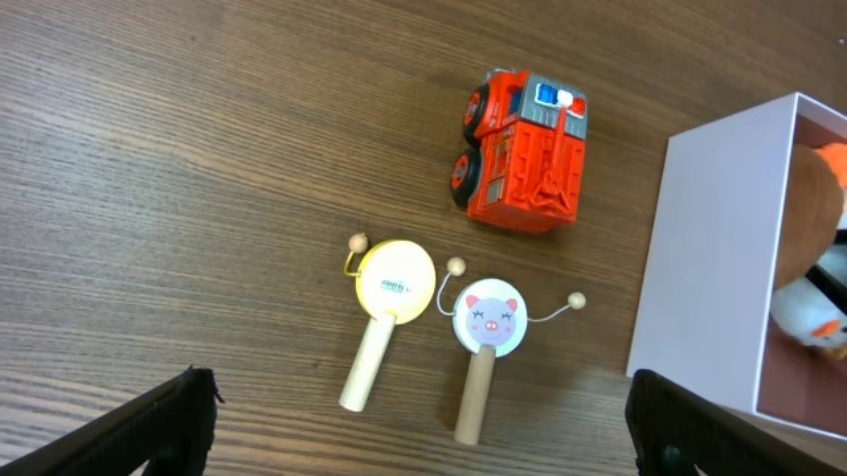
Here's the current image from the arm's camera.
Operator: If the brown plush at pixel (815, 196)'s image x-coordinate (increasing rightward) were mistakenly reported using the red toy fire truck's, would the value be too small or too large?
Robot: too small
Operator: Would the centre of the photo get closer to the brown plush if the brown plush were nudged slightly rightward?
Robot: no
